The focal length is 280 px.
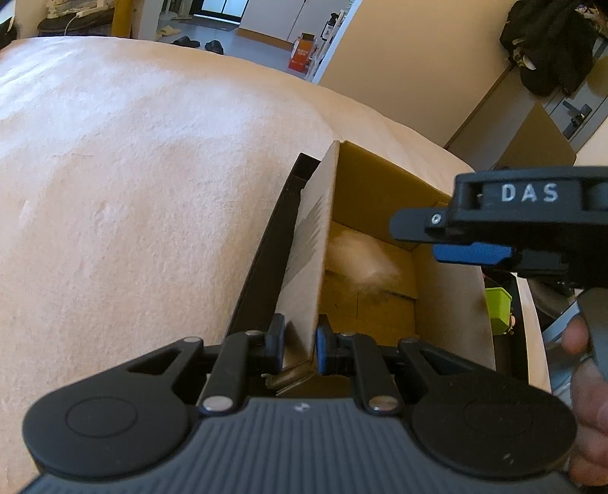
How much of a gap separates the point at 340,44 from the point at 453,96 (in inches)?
29.26

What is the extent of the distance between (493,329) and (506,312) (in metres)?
0.030

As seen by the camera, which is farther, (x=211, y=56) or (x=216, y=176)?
(x=211, y=56)

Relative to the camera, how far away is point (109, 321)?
6.89 inches

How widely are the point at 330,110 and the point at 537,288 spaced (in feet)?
2.229

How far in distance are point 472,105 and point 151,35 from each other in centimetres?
209.8

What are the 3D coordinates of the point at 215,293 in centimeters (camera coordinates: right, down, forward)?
(-7.0, 3.3, 22.3)

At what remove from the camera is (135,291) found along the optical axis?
7.73 inches

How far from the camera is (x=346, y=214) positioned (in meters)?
0.302

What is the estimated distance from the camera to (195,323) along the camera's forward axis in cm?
20.3

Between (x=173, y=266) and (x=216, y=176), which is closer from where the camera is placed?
(x=173, y=266)

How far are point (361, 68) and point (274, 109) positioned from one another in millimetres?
1226

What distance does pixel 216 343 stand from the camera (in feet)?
0.658

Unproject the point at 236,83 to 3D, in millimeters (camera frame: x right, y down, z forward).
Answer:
(-124, -327, 464)

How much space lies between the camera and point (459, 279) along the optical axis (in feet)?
0.757

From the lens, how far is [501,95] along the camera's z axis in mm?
1154

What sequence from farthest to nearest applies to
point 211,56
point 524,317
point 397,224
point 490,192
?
point 211,56 → point 524,317 → point 397,224 → point 490,192

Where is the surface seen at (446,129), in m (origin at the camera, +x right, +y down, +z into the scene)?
(0.949, -0.809, 1.535)

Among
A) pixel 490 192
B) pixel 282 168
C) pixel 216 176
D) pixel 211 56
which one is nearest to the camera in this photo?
pixel 490 192

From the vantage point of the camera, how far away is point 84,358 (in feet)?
0.499

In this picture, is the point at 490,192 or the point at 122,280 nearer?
the point at 490,192

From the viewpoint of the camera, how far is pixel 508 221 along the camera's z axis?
72 mm

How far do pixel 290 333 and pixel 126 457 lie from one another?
12.1cm
